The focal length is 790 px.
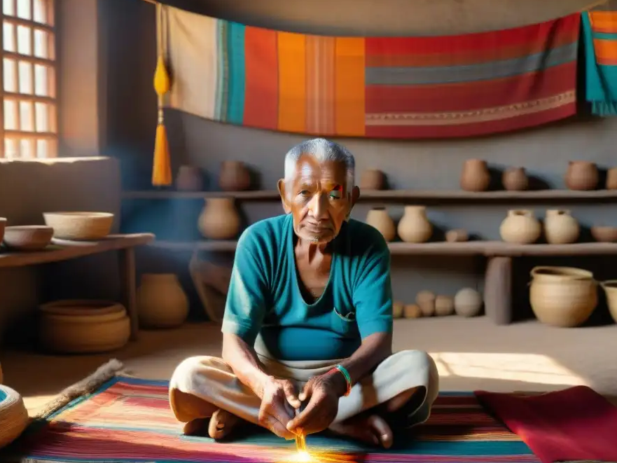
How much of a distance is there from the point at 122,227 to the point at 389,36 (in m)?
2.37

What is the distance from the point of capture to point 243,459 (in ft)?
8.16

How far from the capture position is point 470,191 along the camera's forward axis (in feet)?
18.4

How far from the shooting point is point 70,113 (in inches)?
206

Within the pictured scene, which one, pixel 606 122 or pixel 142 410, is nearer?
pixel 142 410

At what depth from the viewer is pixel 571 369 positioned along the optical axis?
397cm

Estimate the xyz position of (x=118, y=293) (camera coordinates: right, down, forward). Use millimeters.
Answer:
(-1289, 422, 5329)

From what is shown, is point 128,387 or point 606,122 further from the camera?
point 606,122

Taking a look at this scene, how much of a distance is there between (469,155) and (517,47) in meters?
0.83

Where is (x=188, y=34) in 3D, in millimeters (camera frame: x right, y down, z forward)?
(-838, -1368, 5501)

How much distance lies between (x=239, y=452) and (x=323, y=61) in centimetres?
359

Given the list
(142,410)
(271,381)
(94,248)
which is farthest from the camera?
(94,248)

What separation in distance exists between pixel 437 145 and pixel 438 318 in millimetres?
1272

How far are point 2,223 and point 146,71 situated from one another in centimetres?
250

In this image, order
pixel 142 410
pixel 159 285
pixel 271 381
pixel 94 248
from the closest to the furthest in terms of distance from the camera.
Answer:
pixel 271 381 → pixel 142 410 → pixel 94 248 → pixel 159 285

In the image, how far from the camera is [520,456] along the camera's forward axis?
254cm

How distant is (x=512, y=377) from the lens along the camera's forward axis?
382 centimetres

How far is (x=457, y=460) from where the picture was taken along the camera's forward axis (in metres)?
2.50

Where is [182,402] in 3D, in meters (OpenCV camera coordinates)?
(-0.43, 0.58, 2.65)

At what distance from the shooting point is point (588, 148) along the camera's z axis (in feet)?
18.9

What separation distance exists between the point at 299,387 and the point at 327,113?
3.25m

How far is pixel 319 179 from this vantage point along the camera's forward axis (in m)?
2.59
